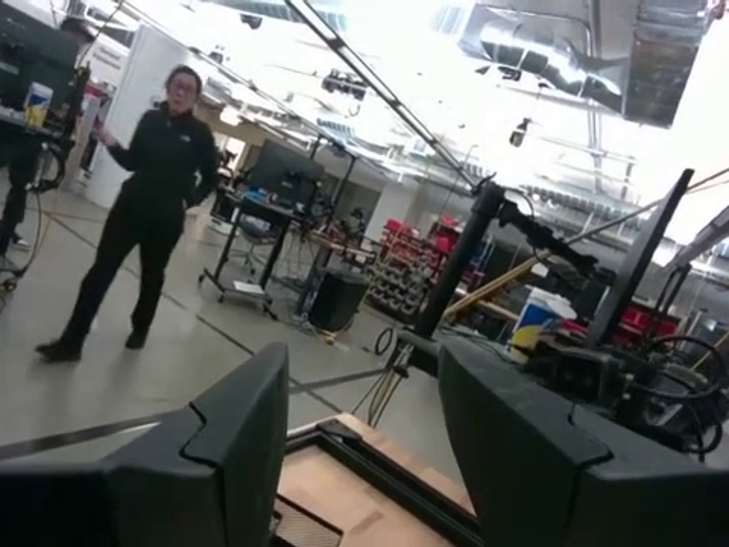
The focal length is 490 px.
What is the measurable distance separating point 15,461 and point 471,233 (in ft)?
5.273

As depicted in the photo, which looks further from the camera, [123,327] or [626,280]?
[123,327]

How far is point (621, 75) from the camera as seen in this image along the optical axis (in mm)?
3566

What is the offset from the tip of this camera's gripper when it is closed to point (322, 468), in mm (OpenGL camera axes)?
(-61, -259, -586)

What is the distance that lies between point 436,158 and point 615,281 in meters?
4.229

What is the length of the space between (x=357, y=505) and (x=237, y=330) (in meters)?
3.127

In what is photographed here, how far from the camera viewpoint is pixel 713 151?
12.440 feet

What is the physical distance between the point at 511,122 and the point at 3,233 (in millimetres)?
4266

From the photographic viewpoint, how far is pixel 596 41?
3.373 metres

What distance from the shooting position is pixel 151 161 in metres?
2.233

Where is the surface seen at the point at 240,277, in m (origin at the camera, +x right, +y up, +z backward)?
(-1.187, -0.037, -4.614)

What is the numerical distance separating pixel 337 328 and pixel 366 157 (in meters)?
1.898

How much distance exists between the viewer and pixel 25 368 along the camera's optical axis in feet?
6.650

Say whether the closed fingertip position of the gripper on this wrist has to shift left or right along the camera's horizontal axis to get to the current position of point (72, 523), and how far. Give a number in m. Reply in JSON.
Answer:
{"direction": "left", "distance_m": 0.022}

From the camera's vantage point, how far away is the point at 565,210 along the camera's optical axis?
481.1cm

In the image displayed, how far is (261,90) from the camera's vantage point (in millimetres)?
5241

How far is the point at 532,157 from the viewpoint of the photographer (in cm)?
481.5

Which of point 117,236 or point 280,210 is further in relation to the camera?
point 280,210

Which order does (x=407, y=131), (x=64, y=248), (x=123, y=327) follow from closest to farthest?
(x=123, y=327) → (x=64, y=248) → (x=407, y=131)

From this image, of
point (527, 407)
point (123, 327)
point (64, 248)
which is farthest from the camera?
point (64, 248)

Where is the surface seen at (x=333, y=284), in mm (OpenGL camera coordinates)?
(-285, -102, -4351)

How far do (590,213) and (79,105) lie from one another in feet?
13.999

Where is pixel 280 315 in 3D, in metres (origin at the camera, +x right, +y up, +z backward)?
(-0.768, -0.377, -4.392)

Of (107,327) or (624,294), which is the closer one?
(624,294)

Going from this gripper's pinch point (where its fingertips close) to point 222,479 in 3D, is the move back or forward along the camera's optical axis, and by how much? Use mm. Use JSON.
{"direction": "back", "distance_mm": 53}

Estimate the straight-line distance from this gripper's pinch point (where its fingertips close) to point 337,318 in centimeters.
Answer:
436.0

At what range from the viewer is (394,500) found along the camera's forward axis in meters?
0.695
